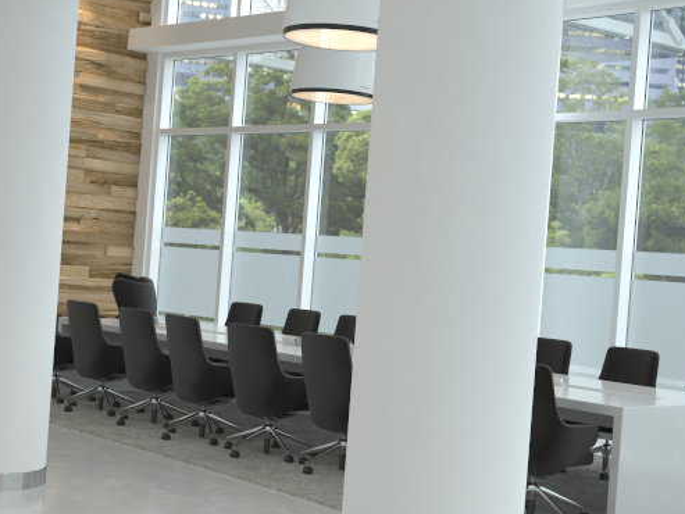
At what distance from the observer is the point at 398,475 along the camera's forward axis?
417 cm

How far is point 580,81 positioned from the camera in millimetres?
12914

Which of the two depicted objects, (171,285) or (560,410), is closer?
(560,410)

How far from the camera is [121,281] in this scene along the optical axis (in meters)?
13.1

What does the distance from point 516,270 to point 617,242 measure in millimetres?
8315

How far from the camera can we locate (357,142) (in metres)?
15.3

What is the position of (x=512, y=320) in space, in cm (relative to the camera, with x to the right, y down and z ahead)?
(58, 22, 420)

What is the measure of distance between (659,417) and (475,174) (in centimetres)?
383

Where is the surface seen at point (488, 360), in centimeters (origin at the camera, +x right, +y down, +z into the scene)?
(49, 35, 416)

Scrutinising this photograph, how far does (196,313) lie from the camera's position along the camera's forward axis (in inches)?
681

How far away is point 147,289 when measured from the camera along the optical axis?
1324 cm

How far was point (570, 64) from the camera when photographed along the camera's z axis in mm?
13021

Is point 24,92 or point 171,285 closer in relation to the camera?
point 24,92

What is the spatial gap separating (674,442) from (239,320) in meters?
6.33

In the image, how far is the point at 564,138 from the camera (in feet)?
42.7

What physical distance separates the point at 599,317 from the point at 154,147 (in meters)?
7.84

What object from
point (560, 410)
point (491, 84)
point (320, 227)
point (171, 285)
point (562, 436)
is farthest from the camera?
point (171, 285)

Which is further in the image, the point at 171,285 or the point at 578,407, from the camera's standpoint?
the point at 171,285

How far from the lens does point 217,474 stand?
8199mm

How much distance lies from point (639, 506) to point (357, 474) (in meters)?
3.59

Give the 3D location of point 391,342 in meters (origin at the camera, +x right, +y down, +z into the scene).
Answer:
(0.17, 0.29, 4.21)

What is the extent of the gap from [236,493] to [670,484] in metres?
2.68

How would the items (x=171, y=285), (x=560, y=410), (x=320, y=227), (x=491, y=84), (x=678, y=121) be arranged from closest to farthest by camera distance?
(x=491, y=84), (x=560, y=410), (x=678, y=121), (x=320, y=227), (x=171, y=285)
